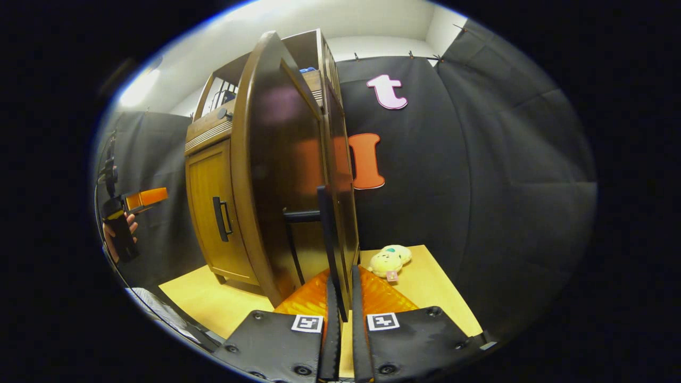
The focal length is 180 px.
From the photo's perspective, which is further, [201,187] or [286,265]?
[201,187]

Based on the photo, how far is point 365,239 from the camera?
2.847 feet

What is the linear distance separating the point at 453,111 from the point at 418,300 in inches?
44.08

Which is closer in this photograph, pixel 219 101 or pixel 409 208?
pixel 219 101

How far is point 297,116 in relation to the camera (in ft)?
0.72

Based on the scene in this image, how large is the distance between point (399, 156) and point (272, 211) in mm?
801

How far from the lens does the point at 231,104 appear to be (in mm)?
384

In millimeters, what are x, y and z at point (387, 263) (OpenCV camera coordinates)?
(156, 262, 523)

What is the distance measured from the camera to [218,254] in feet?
1.50

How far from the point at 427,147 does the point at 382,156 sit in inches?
10.27

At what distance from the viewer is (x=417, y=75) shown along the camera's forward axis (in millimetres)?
808

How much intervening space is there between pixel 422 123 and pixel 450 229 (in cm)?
68.5

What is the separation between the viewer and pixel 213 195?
0.43 m

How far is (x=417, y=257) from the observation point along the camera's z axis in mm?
629

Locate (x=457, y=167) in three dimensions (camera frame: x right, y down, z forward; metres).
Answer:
(0.641, -0.173, 0.774)

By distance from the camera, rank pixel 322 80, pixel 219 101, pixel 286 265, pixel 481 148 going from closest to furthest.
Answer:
pixel 286 265 < pixel 322 80 < pixel 219 101 < pixel 481 148

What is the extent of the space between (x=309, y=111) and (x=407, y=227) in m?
0.77

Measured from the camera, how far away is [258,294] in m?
0.46

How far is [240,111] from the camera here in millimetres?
109

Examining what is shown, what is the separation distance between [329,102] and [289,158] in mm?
260

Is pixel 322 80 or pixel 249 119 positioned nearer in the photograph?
pixel 249 119

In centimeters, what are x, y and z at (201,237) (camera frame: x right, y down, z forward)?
(-52.5, 17.9, 46.3)

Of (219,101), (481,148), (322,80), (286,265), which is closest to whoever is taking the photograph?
(286,265)
